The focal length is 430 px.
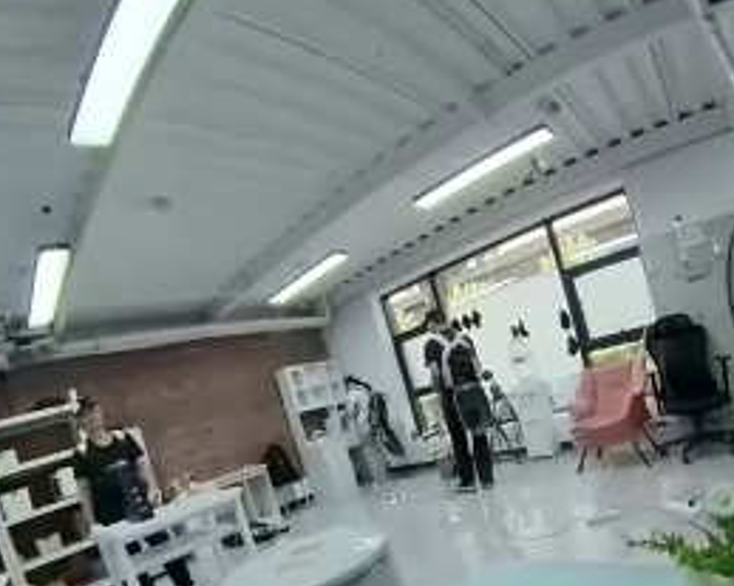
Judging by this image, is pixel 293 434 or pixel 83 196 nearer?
pixel 83 196

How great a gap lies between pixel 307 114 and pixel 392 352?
2.904 metres

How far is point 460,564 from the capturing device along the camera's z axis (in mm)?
2080

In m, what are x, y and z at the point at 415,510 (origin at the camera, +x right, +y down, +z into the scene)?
(0.413, 1.854, 3.337)

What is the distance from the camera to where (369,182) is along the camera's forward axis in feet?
11.806

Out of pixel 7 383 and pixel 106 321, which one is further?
pixel 106 321

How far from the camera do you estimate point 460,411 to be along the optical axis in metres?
3.515

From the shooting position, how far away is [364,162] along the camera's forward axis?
3555mm

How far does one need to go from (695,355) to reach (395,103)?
2927 millimetres

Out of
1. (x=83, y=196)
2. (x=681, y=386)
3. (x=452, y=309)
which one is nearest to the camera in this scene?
(x=83, y=196)

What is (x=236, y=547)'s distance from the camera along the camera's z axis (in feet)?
10.942

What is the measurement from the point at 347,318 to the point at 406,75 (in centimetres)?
314.5

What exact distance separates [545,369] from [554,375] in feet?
0.354

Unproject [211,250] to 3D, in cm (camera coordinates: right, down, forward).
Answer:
(-146.2, -44.6, 414.6)

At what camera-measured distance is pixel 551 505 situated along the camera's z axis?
8.448 ft

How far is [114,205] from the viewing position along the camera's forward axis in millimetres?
2963

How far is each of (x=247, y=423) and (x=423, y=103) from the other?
375.5 cm

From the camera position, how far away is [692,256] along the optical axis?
10.483ft

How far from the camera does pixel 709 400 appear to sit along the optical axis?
103.47 inches

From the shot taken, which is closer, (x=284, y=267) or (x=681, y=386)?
(x=681, y=386)

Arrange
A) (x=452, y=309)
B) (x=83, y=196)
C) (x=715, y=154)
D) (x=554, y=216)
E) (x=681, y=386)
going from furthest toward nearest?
(x=452, y=309)
(x=554, y=216)
(x=715, y=154)
(x=681, y=386)
(x=83, y=196)

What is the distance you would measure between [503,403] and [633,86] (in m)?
3.148

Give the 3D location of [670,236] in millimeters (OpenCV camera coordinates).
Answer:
(2532, -647, 3338)
